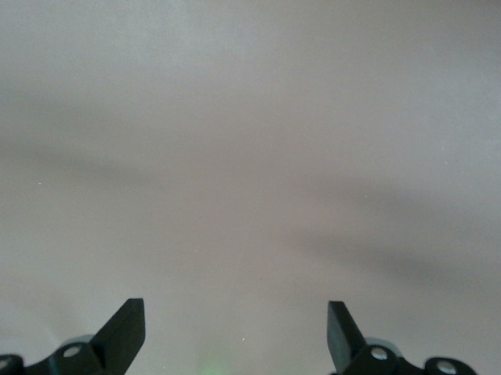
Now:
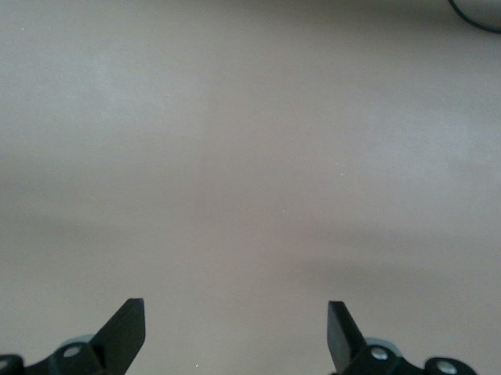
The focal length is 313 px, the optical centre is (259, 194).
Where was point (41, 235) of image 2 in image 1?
[98, 186]
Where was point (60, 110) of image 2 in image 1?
[127, 49]
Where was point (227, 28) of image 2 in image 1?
out of view
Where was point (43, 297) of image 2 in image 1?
[97, 249]
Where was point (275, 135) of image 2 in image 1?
[374, 105]
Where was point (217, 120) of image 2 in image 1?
[306, 79]
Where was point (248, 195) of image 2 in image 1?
[328, 173]
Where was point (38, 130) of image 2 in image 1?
[101, 69]
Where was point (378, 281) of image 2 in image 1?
[459, 290]
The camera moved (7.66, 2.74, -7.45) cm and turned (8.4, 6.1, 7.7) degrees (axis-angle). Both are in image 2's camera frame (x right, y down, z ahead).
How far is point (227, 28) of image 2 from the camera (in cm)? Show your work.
In image 1: out of view, so can't triangulate
Estimated depth ~ 53.9 cm
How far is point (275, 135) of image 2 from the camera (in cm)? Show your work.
In image 1: (374, 105)
Lens distortion: small
Corrected for the turn = (374, 105) rotated by (-8.4, -6.1, -7.7) degrees = (325, 143)
Shift in x = 325 - 275 = 50 px
Pixels from centre = 325 - 259 = 66 px
Depth = (focal length * move right - pixels from centre * move ahead) / shift = (313 * 7.66 - 66 * (-7.45)) / 50 = (2397.58 - (-491.7)) / 50 = 2889.28 / 50 = 57.8 cm
